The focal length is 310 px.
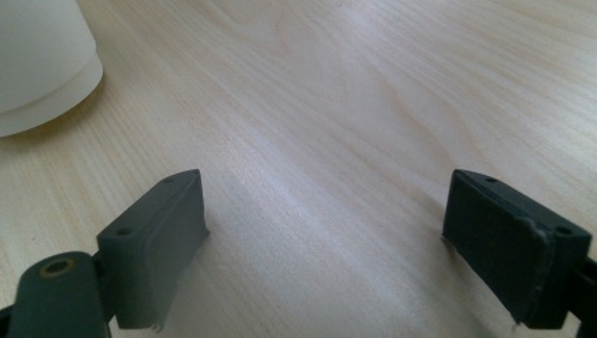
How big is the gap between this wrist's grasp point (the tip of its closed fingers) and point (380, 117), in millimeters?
39

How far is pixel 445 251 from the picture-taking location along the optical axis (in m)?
0.098

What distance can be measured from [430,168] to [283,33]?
0.095 metres

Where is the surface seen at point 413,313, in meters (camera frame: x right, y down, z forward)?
(0.034, 0.043, 0.090)

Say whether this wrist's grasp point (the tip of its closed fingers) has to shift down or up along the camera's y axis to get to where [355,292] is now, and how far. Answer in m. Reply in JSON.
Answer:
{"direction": "down", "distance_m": 0.031}

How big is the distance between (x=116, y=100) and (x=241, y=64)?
56mm

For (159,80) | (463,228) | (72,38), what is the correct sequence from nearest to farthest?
(463,228) → (72,38) → (159,80)

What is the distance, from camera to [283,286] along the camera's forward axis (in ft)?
0.307

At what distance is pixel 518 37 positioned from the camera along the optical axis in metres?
0.147

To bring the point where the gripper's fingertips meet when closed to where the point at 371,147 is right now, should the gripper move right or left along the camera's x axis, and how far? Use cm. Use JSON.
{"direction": "right", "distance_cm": 1.9}

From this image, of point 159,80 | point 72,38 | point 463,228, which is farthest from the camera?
point 159,80

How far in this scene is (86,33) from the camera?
0.362ft

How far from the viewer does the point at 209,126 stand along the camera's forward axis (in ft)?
0.406

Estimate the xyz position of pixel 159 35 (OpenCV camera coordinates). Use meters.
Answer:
(-0.069, -0.066, 0.151)

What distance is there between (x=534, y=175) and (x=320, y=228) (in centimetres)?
8.2

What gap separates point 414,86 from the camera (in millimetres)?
133

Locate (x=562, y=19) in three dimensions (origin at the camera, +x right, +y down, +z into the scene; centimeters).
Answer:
(13.3, -7.5, 15.4)

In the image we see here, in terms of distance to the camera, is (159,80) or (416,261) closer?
(416,261)

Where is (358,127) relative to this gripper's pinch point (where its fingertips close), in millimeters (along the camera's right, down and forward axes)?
(15, -23, 10)

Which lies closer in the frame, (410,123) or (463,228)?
(463,228)

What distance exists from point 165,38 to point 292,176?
9.9cm

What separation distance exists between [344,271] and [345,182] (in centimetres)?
3.1

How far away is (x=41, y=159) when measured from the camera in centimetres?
11.7

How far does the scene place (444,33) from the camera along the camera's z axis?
150 millimetres

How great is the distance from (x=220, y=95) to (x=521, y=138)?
0.123 m

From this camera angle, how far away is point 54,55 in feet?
0.358

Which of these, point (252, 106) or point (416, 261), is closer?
point (416, 261)
